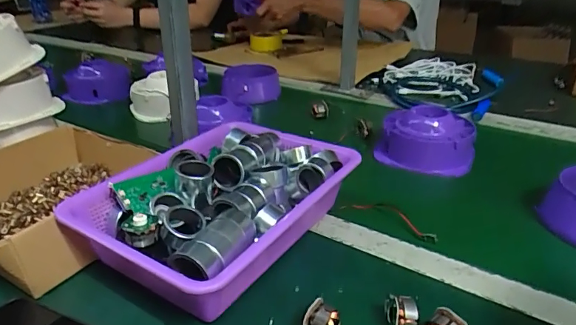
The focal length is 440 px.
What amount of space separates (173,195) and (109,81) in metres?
0.495

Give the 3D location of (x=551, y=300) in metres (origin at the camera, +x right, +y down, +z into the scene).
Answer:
(0.234, 0.123, 0.397)

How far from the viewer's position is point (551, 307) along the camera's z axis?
39.0 centimetres

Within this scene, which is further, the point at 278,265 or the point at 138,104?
the point at 138,104

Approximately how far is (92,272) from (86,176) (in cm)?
17.5

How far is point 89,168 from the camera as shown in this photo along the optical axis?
57.6 centimetres

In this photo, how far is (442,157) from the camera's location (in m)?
0.619

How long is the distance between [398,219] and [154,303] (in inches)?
10.98

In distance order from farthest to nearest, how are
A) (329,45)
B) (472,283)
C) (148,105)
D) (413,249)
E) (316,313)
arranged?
(329,45), (148,105), (413,249), (472,283), (316,313)

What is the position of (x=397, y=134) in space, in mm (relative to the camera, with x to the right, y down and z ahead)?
(159, -41, 647)

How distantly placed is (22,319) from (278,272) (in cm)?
23.2

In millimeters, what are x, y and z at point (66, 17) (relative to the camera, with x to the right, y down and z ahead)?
(-647, -422, 1259)

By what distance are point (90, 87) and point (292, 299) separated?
637mm

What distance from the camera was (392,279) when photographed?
0.426m

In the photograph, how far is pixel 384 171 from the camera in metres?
0.640

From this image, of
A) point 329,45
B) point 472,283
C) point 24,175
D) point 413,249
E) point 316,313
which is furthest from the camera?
point 329,45

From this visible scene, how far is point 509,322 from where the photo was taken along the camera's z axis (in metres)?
0.375

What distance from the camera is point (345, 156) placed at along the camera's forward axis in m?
0.504

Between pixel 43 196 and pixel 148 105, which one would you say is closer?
pixel 43 196

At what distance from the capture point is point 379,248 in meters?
0.466

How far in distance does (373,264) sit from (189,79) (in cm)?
28.9

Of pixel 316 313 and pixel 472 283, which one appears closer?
pixel 316 313

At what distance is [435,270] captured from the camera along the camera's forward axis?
0.435 metres
